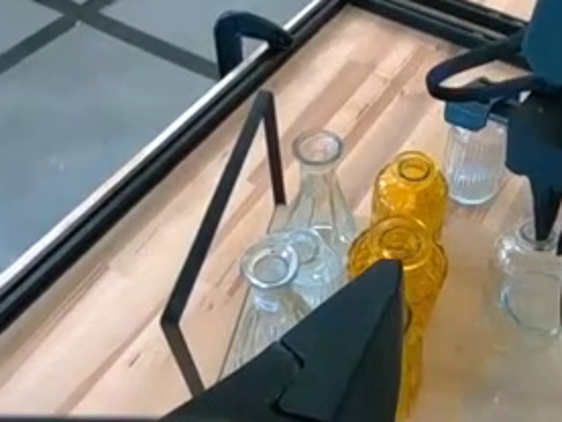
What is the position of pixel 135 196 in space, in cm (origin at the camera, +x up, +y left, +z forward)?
(1.5, 13.6, 68.7)

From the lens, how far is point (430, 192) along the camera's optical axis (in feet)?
1.648

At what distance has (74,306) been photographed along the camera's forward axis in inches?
24.38

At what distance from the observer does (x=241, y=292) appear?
2.023 feet

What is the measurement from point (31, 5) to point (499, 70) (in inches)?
78.92

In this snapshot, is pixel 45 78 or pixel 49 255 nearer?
pixel 49 255

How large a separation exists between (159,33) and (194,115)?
5.345 ft

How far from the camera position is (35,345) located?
600mm

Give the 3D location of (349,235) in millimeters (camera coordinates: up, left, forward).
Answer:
(-20, -59, 559)

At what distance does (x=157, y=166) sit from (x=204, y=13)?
1767mm

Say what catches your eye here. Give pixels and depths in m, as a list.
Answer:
- shelf (485, 398): 0.486 m

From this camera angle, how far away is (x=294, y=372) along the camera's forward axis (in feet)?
0.227

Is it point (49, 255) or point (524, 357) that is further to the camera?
point (49, 255)

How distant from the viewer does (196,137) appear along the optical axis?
2.403 feet

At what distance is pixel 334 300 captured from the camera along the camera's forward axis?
89 mm

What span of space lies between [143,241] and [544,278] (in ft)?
1.209

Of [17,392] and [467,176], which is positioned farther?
[467,176]

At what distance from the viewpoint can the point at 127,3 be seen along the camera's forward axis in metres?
2.386
